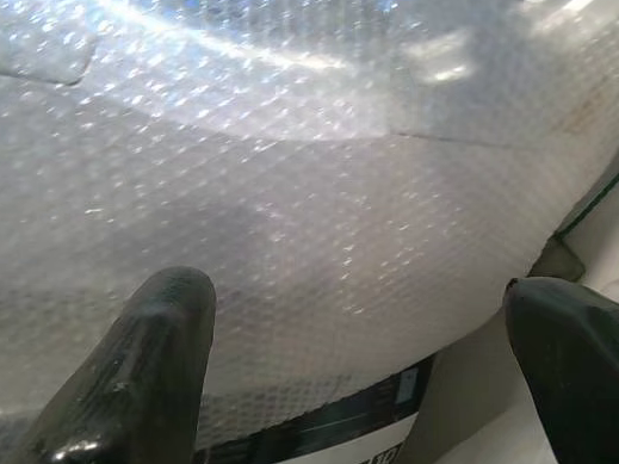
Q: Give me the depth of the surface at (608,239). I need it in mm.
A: 463 mm
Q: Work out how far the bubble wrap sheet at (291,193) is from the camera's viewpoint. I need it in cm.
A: 23.7 cm
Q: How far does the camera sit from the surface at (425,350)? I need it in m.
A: 0.409 m
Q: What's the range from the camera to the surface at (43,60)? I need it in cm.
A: 17.4 cm
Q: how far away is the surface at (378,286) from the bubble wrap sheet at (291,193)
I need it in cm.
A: 10.0 cm
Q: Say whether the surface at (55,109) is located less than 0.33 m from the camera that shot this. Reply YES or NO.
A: YES
